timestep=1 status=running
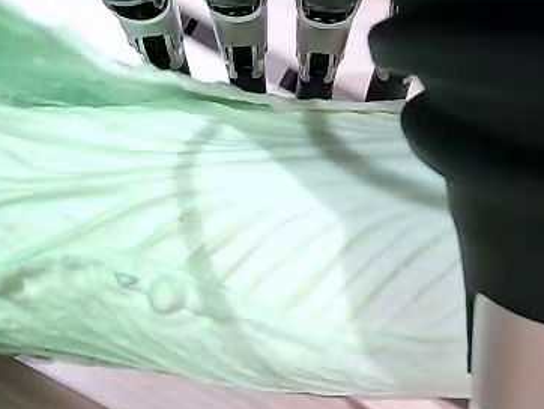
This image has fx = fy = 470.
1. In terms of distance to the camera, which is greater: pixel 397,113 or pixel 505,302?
Pixel 397,113
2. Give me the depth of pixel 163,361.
Roughly 9.6 centimeters
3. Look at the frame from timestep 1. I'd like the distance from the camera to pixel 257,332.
Roughly 9.4 centimeters
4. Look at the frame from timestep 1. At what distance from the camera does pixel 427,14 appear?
Roughly 5.7 centimeters
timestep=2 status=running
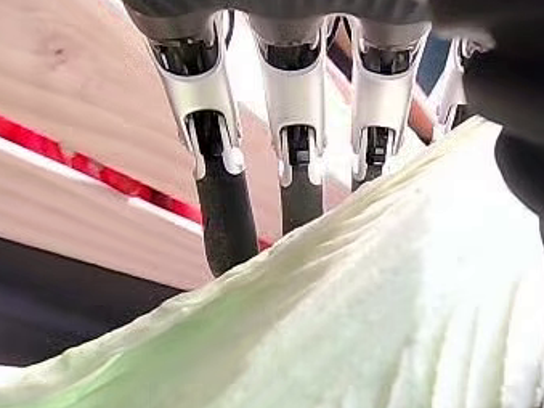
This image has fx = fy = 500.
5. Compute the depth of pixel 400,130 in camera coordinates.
Roughly 16.2 centimeters
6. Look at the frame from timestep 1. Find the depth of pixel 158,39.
Roughly 13.8 centimeters
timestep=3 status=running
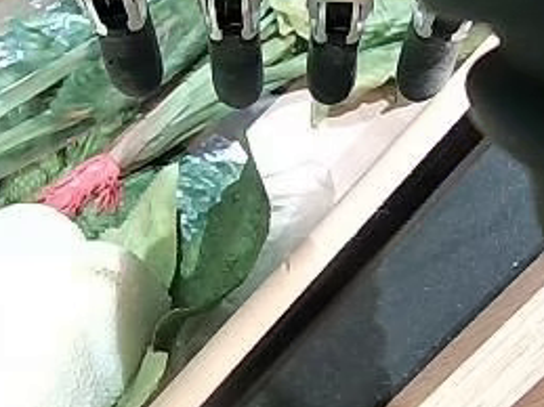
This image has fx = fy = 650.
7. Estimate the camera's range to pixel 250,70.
Roughly 17.0 centimeters
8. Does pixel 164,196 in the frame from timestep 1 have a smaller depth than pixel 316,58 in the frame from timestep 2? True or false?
True
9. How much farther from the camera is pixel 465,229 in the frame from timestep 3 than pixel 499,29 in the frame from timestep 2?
13.9 centimeters
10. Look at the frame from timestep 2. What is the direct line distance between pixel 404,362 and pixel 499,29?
Roughly 7.6 centimeters
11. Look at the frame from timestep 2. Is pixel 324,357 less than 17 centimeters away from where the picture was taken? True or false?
True
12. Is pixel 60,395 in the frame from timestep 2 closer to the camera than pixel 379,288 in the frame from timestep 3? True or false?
True
